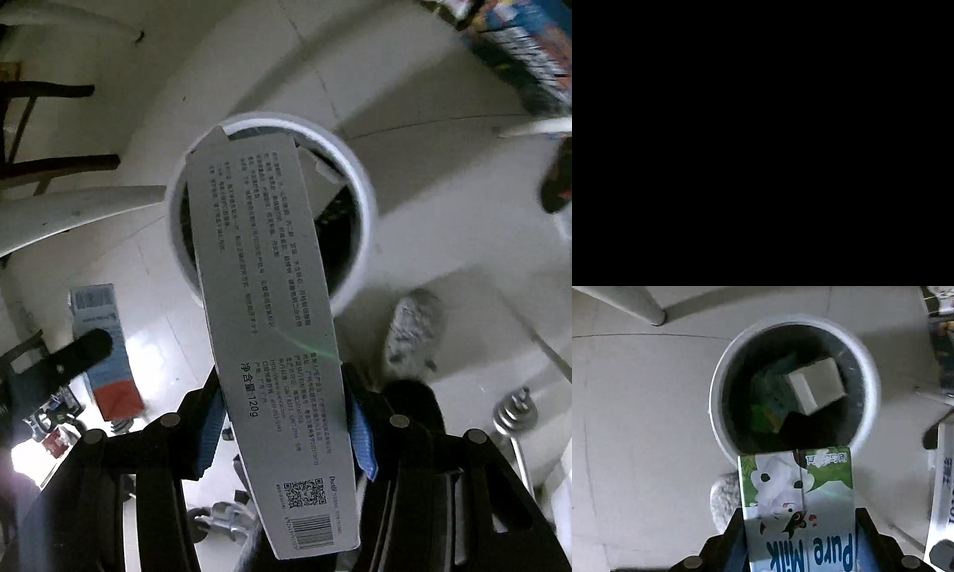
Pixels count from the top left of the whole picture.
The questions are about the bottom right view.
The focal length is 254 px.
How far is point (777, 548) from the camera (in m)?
0.102
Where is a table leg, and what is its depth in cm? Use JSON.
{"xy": [631, 286], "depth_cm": 24.2}
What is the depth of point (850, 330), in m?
0.608
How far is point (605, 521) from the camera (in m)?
0.548
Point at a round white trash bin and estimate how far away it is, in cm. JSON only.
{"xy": [869, 372], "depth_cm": 36.2}
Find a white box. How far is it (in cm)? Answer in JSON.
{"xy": [818, 385], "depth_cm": 40.6}
